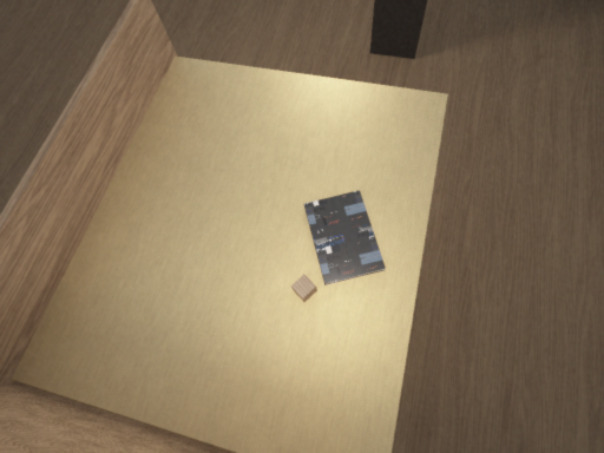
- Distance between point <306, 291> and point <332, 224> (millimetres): 180 millimeters
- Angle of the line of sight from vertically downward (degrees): 24 deg
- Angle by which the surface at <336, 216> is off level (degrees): 0 deg
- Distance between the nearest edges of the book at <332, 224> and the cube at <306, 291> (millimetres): 21 millimeters
